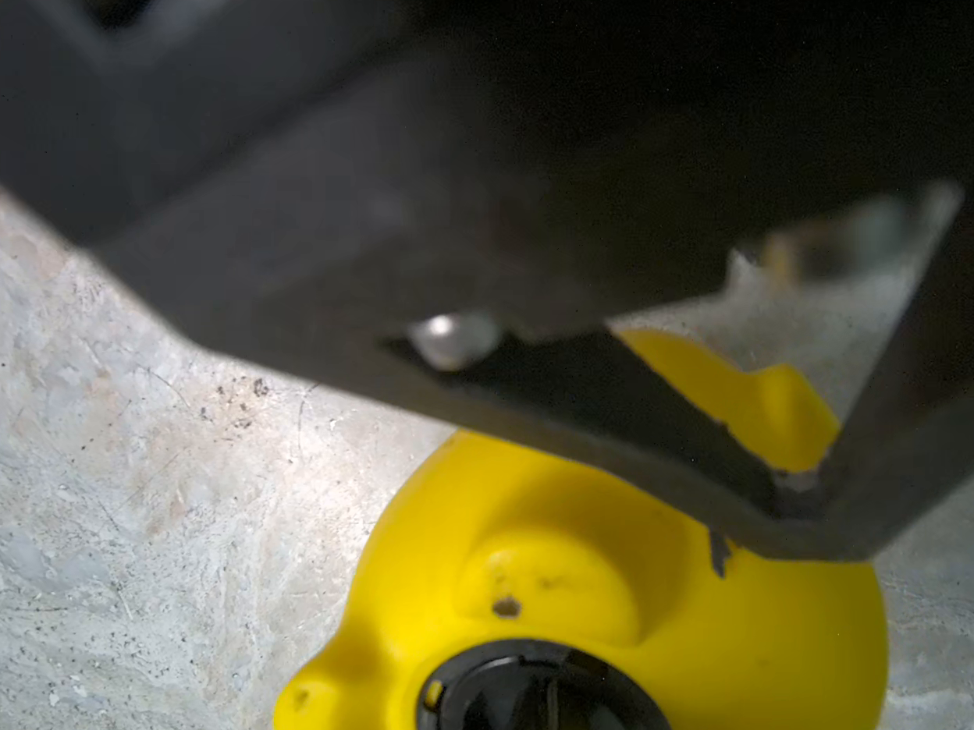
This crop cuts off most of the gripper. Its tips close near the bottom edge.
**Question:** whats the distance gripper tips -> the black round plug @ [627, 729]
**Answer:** 0.017 meters

